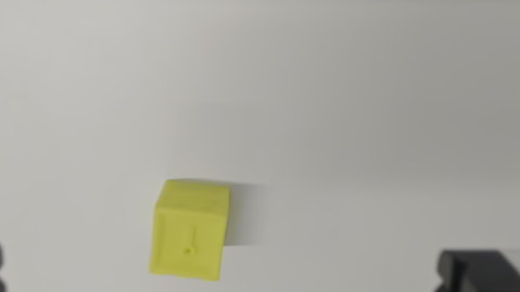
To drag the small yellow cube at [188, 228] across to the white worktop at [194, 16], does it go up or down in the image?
up
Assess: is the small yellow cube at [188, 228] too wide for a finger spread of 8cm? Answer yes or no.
no
